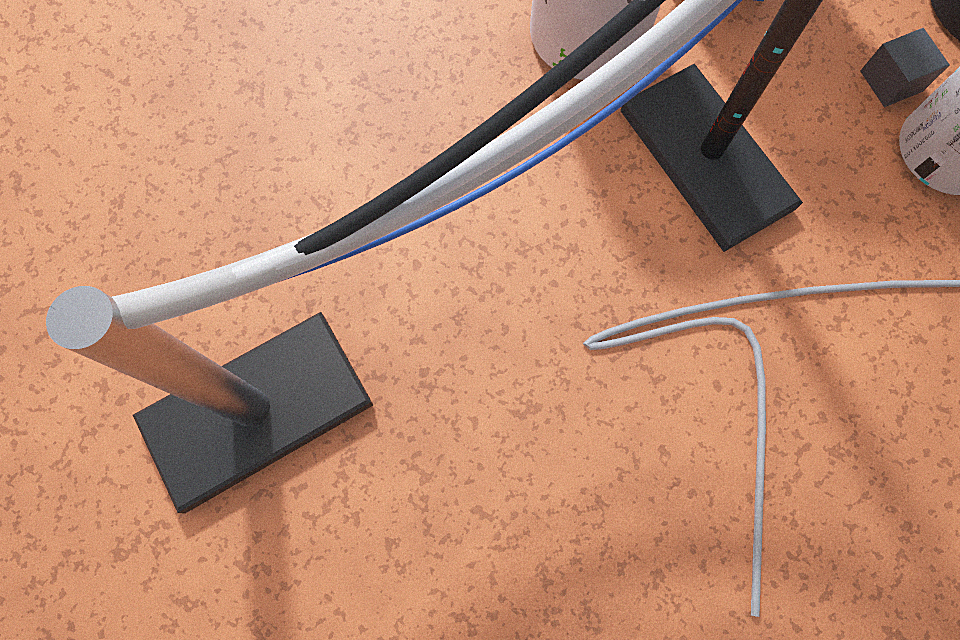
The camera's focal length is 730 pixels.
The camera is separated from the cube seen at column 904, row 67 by 0.449 m.
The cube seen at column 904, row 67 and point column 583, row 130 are 0.266 m apart.
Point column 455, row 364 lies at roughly 0.428 m from the camera.
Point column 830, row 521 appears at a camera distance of 0.403 m.
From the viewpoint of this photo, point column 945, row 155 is 0.427 m away.
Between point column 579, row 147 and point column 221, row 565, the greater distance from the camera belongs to point column 579, row 147.
